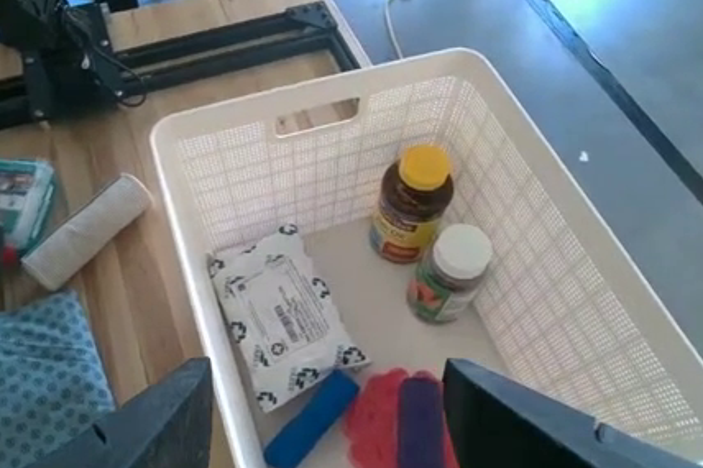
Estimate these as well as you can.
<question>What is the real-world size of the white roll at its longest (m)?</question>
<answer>0.160</answer>
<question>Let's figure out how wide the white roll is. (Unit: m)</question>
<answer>0.047</answer>
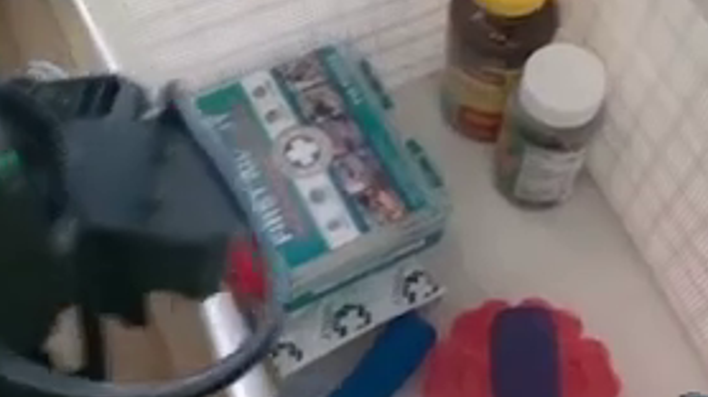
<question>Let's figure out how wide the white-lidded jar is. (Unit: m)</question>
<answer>0.052</answer>
